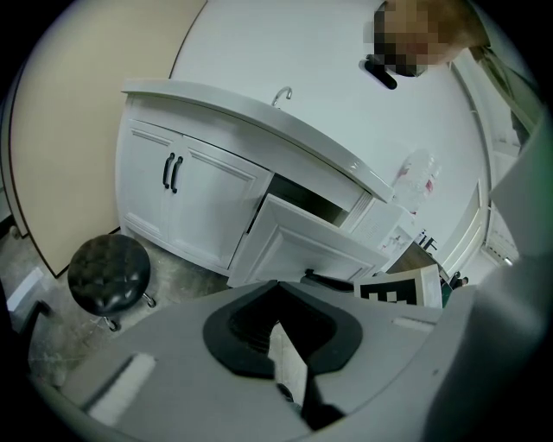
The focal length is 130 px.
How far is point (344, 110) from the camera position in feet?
1.929

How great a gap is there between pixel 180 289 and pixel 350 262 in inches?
28.48

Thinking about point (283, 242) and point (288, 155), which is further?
point (288, 155)

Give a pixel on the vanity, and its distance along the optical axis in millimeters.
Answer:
[251, 121], 271 millimeters

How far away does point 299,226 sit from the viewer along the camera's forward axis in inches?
7.07

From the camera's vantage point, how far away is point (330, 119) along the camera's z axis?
2.040 feet

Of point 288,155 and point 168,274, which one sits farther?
point 168,274

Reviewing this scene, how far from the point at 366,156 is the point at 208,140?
2.963 ft

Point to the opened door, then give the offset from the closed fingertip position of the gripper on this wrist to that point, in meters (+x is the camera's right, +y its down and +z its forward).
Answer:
(298, 245), offset (0.026, -0.014, 0.090)

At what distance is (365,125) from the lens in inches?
24.38

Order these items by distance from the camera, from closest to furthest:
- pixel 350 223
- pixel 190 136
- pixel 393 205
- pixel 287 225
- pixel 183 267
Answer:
1. pixel 287 225
2. pixel 190 136
3. pixel 350 223
4. pixel 183 267
5. pixel 393 205

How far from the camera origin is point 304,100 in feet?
1.893

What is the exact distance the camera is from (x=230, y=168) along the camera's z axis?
0.344 metres

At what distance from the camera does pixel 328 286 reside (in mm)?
204

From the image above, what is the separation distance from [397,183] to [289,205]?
41.97 inches

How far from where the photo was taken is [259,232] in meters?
0.184

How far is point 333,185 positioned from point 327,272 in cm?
25.5

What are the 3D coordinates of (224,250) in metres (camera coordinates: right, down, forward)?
(-0.205, 0.118, 0.479)

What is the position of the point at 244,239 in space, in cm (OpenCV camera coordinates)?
(-11.7, 6.8, 45.3)
